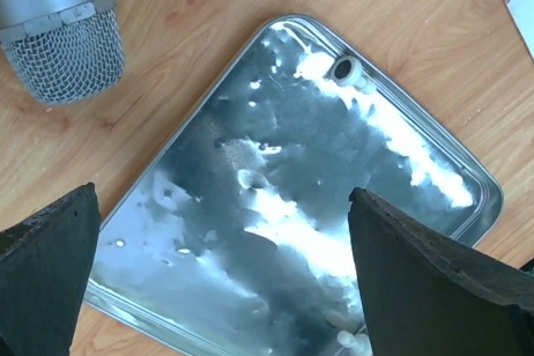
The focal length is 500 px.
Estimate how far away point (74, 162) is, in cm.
24.5
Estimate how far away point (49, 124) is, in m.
0.236
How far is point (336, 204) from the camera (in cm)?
27.8
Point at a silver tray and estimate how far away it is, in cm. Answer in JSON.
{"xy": [224, 273], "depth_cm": 28.3}
